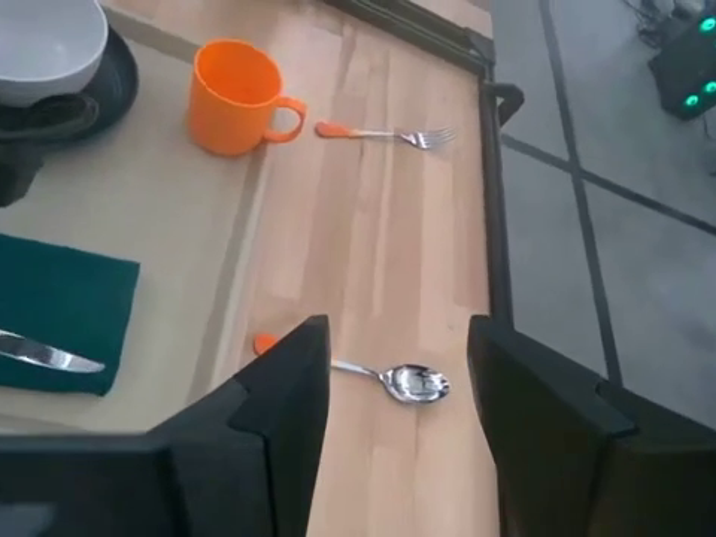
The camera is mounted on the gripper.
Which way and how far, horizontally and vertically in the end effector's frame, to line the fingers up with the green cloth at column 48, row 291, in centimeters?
Left by 26.4 centimeters, then down by 10.4 centimeters.
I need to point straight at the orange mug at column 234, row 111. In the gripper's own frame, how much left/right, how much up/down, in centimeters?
Left by 12.3 centimeters, then up by 3.4 centimeters.
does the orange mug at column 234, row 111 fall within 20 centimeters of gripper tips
No.
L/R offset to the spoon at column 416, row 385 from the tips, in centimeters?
Right by 5.8 centimeters.
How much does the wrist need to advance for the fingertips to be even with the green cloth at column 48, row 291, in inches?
10.6 inches.
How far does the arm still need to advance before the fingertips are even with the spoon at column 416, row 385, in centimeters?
33.1 centimeters.
